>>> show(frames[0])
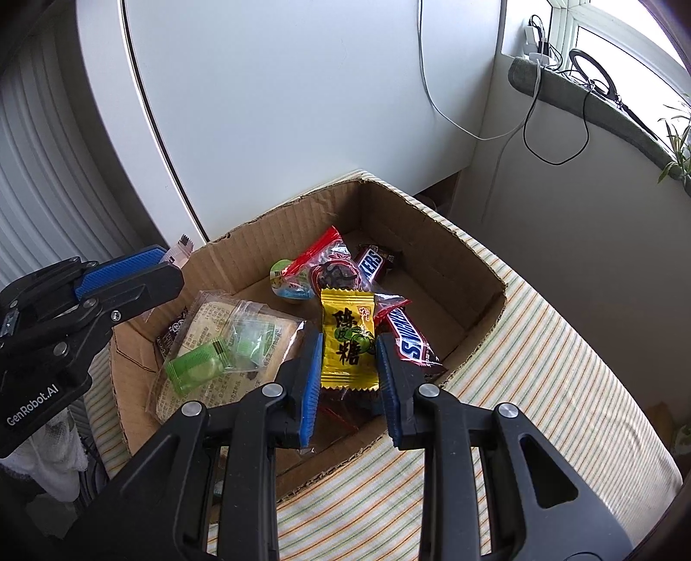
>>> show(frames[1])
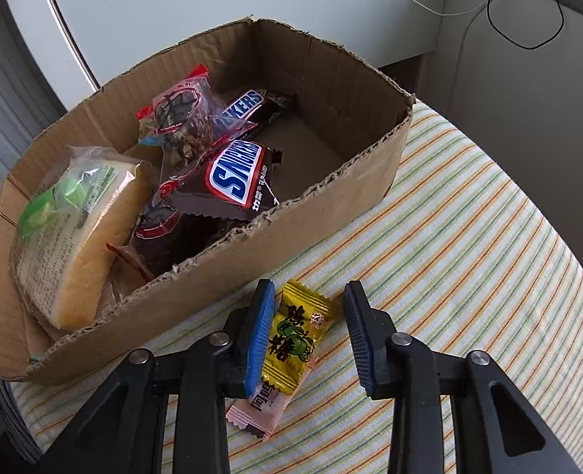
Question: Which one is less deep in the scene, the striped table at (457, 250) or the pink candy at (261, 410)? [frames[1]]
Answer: pink candy

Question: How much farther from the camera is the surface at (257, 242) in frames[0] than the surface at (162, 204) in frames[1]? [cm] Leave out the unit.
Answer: 9.7

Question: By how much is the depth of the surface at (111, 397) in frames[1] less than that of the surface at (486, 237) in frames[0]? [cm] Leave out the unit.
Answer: 61.2

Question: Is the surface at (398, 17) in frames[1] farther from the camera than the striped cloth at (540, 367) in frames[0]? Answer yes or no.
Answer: yes

